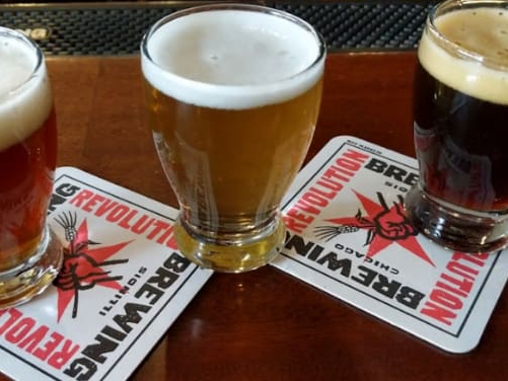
width of the beer glass at <232, 124> in scene (millimetres):
56
estimated depth of the glass stem base at <3, 281> (millimetres):
360
length (the paper coaster at <383, 248>) (millimetres):
87
the beer glass at <232, 124> z-depth (millimetres):
333
